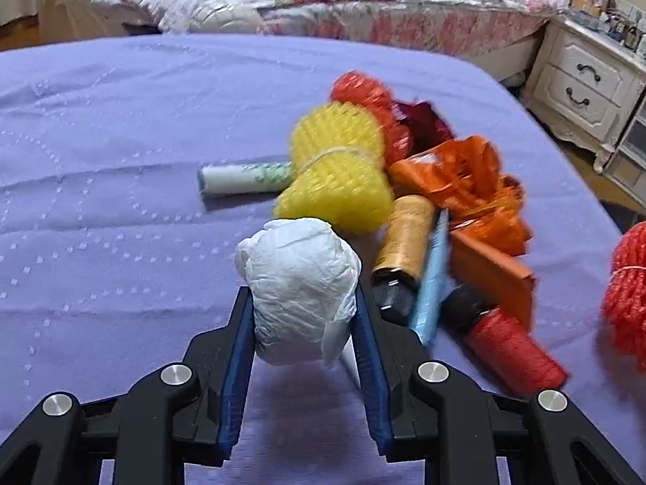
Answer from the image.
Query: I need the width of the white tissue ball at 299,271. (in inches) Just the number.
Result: 1.1
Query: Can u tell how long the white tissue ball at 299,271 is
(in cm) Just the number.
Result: 4.1
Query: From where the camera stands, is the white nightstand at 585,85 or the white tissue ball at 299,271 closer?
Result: white tissue ball
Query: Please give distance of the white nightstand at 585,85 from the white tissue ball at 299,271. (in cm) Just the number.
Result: 183.6
